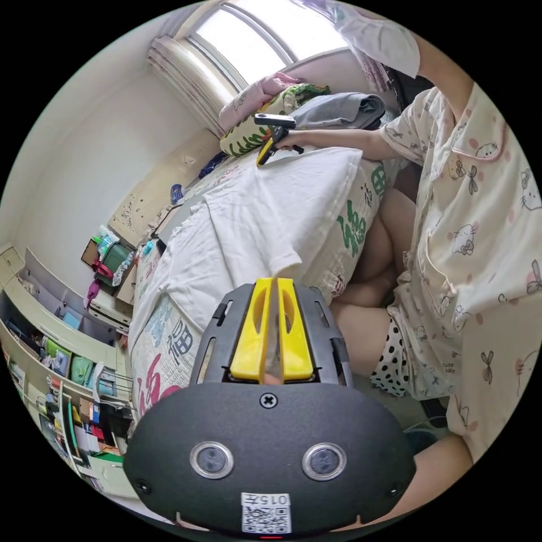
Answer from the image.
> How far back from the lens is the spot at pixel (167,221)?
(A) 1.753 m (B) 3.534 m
A
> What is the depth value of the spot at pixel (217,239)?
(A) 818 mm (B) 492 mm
B
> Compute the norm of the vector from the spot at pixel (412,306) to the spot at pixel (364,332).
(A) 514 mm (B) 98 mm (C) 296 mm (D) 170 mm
D
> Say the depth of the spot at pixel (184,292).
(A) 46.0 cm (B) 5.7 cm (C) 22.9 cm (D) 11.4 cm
A
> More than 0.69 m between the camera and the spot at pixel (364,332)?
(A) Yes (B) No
B
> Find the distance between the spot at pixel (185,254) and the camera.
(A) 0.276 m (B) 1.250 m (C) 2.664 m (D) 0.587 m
D
